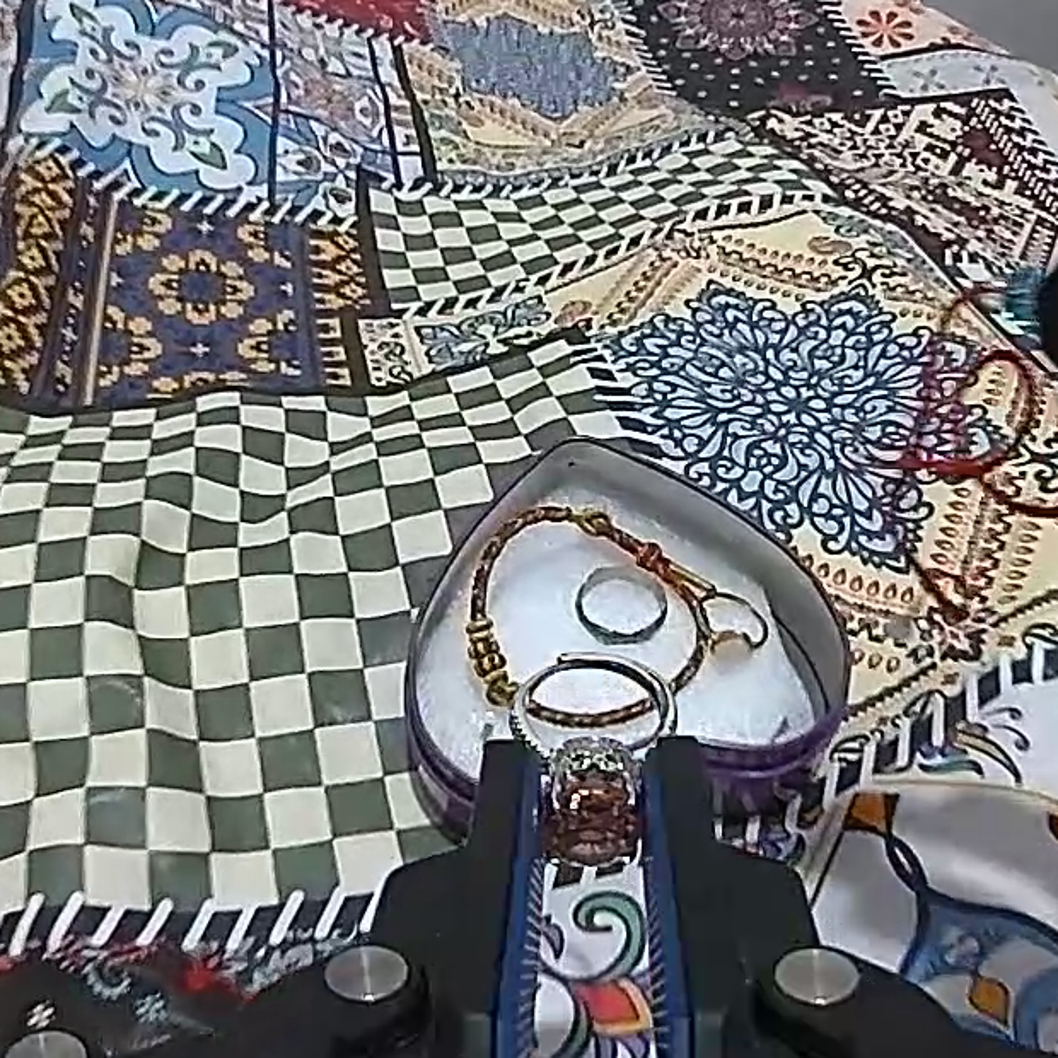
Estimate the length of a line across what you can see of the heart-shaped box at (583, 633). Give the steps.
Real span ≈ 9.9 cm
Opposite edges: (412, 642), (836, 622)
Apparent span = √((836 - 412)² + (642 - 622)²) = 424 px
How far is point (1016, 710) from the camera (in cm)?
23.3
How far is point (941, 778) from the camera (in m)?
0.228
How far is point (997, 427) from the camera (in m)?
0.316
